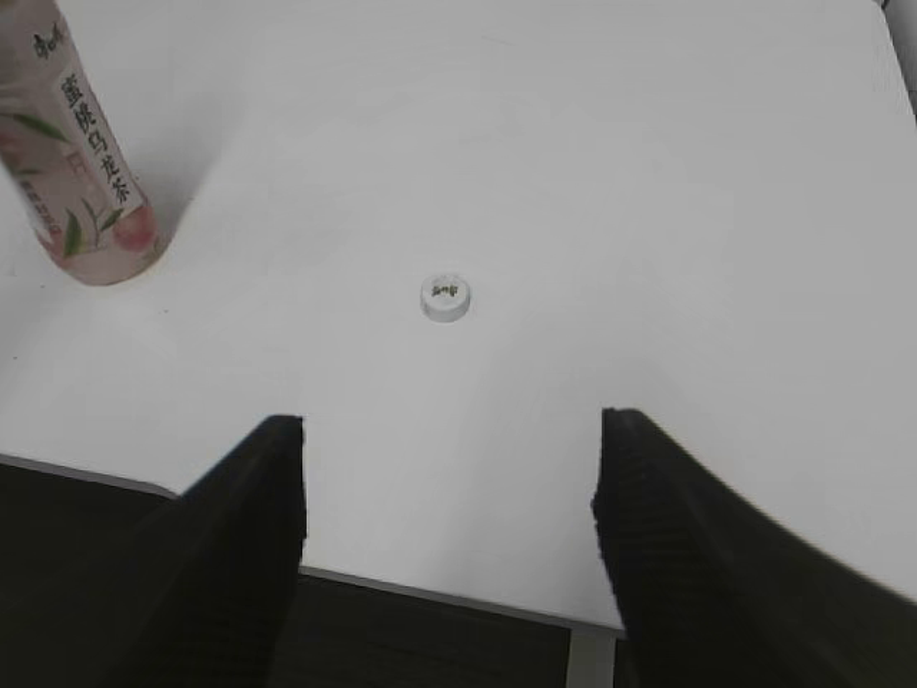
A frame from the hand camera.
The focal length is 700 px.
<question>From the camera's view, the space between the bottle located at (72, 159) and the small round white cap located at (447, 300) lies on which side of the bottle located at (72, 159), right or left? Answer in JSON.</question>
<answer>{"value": "right"}</answer>
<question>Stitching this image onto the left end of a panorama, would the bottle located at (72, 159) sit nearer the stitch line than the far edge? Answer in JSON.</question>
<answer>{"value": "no"}</answer>
